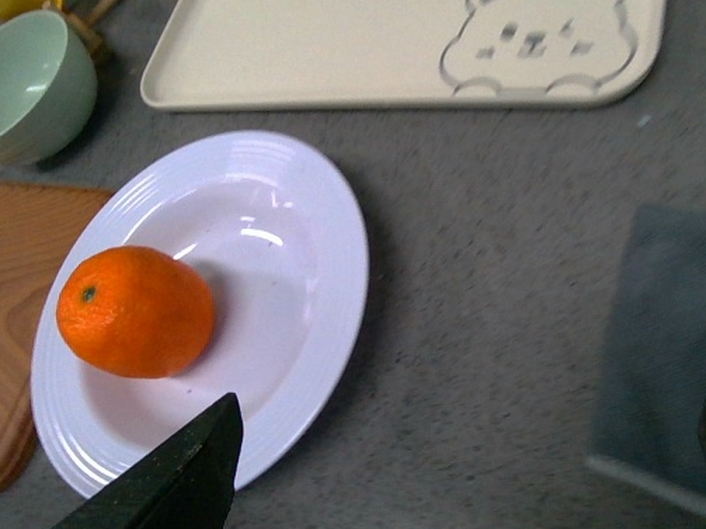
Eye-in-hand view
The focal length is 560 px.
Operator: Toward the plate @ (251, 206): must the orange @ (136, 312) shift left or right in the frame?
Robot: Right.
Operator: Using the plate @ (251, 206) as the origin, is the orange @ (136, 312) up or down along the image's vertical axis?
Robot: Down.
